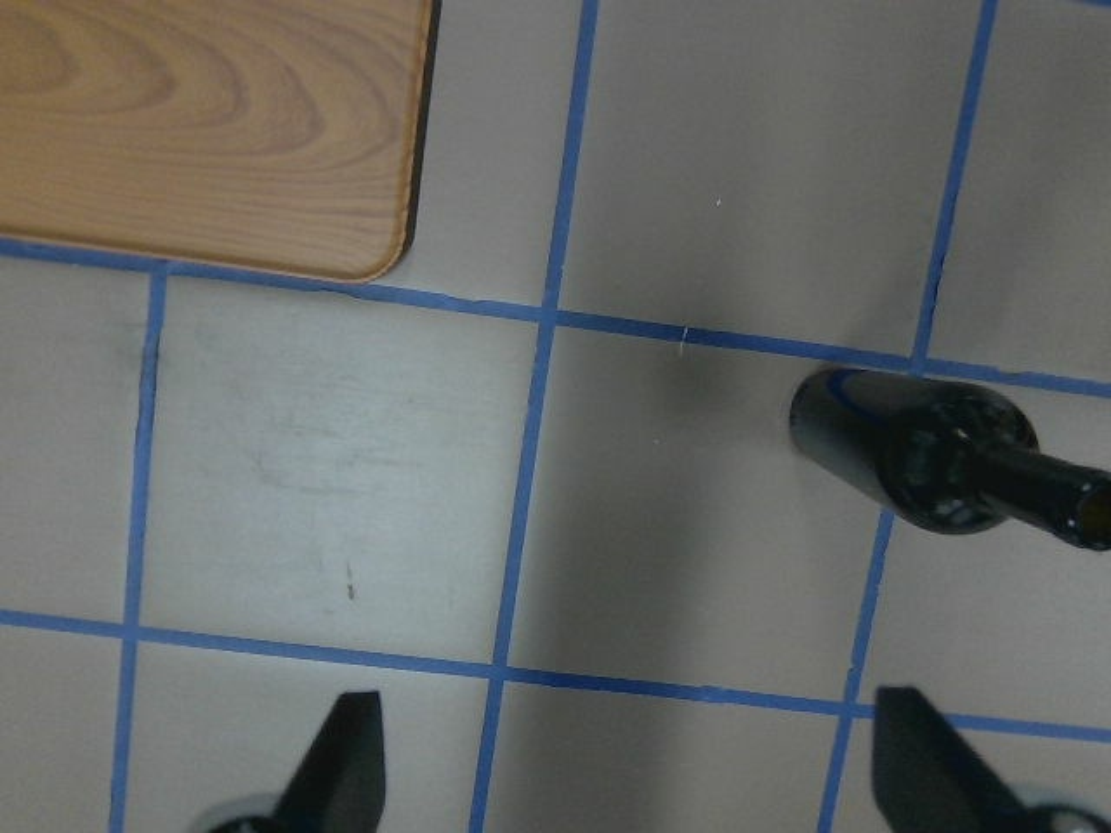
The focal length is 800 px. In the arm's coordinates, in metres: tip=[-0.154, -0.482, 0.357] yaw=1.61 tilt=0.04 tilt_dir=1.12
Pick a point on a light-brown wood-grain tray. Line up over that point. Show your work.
Light-brown wood-grain tray: at (245, 134)
Spot straight below the gripper: (559, 439)
Offset right in the picture ≈ -0.187 m
Offset up in the picture ≈ 0.190 m
Picture right, in the arm's axes = (cos(yaw), sin(yaw)) = (cos(1.61), sin(1.61)) = (-0.039, 0.999)
Picture up, in the arm's axes = (-sin(yaw), cos(yaw)) = (-0.999, -0.039)
Move = offset right · picture right + offset up · picture up = -0.187 · (-0.039, 0.999) + 0.190 · (-0.999, -0.039) = (-0.183, -0.194) m
New position = tip + move = (-0.154, -0.482) + (-0.183, -0.194) = (-0.337, -0.676) m
Length of the move = √((-0.183)² + (-0.194)²) = 0.267 m
Lined up already (within 0.02 m)? 0.267 ≥ 0.02, so no
